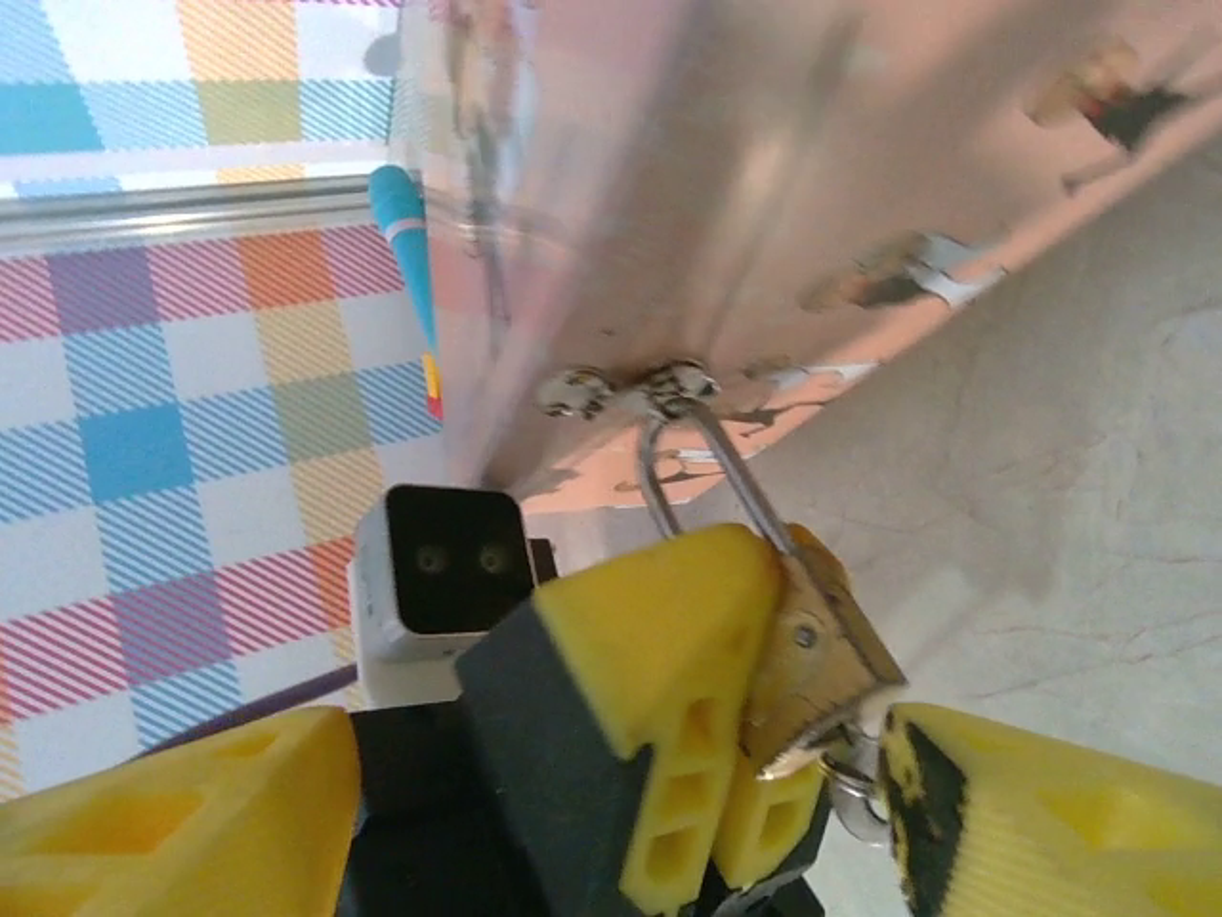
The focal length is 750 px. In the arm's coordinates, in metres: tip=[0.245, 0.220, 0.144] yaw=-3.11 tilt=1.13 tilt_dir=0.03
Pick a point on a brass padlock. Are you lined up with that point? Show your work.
Brass padlock: at (831, 660)
Where the gripper would land if lowered vertically: (858, 651)
Error right in the picture ≈ -0.003 m
Error up in the picture ≈ -0.004 m
Picture right, in the arm's axes = (cos(yaw), sin(yaw)) = (cos(-3.11), sin(-3.11)) = (-1.000, -0.032)
Picture up, in the arm's axes = (-sin(yaw), cos(yaw)) = (0.032, -1.000)
Move = error right · picture right + error up · picture up = -0.003 · (-1.000, -0.032) + (-0.004) · (0.032, -1.000) = (0.003, 0.004) m
New position = tip + move = (0.245, 0.220) + (0.003, 0.004) = (0.248, 0.224) m
Length of the move = √(0.003² + 0.004²) = 0.005 m
Lined up (within 0.02 m)? 0.005 < 0.02, so yes
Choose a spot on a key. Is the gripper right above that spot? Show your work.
Key: at (850, 784)
Where the gripper would land if lowered vertically: (858, 651)
Error right in the picture ≈ -0.006 m
Error up in the picture ≈ -0.041 m
Picture right, in the arm's axes = (cos(yaw), sin(yaw)) = (cos(-3.11), sin(-3.11)) = (-1.000, -0.032)
Picture up, in the arm's axes = (-sin(yaw), cos(yaw)) = (0.032, -1.000)
Move = error right · picture right + error up · picture up = -0.006 · (-1.000, -0.032) + (-0.041) · (0.032, -1.000) = (0.005, 0.041) m
New position = tip + move = (0.245, 0.220) + (0.005, 0.041) = (0.250, 0.261) m
Length of the move = √(0.005² + 0.041²) = 0.041 m
Lined up (within 0.02 m)? 0.041 ≥ 0.02, so no
